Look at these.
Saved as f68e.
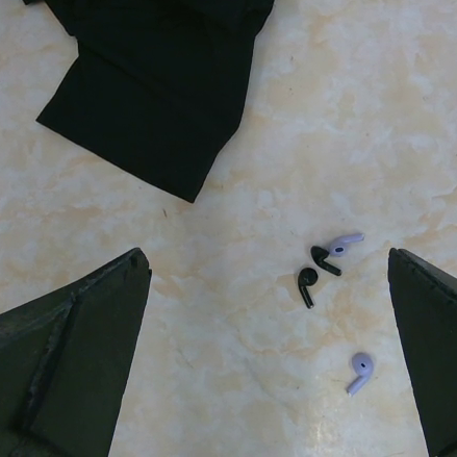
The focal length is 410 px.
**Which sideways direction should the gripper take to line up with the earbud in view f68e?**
Right

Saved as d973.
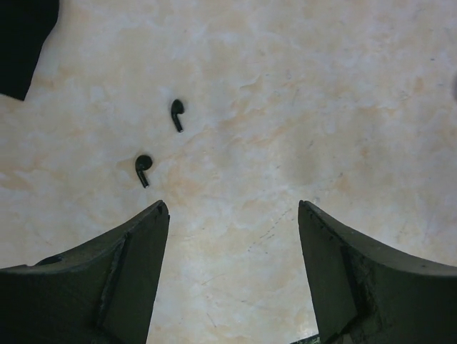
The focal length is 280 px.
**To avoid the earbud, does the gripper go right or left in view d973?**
Right

